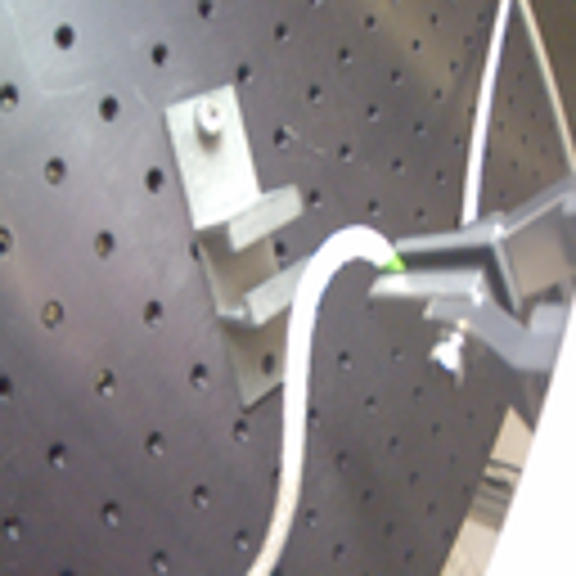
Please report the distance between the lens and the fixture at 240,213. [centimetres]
The camera is separated from the fixture at 240,213 by 14.4 cm.
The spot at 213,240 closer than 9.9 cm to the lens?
no
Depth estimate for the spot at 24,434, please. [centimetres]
The spot at 24,434 appears at a camera distance of 13.0 cm.
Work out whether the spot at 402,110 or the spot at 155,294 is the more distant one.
Between the spot at 402,110 and the spot at 155,294, the greater distance from the camera belongs to the spot at 402,110.
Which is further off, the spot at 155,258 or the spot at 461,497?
Between the spot at 155,258 and the spot at 461,497, the greater distance from the camera belongs to the spot at 461,497.
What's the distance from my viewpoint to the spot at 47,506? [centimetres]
The distance between the lens and the spot at 47,506 is 13.4 cm.
